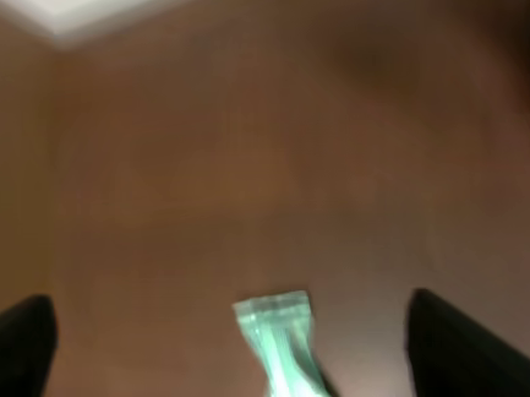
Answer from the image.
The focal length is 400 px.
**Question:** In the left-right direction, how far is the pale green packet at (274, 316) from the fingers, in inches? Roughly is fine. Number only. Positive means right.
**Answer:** +3

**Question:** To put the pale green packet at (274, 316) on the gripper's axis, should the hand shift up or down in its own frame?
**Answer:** down

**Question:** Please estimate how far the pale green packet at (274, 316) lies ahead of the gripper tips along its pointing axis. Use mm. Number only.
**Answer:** 263

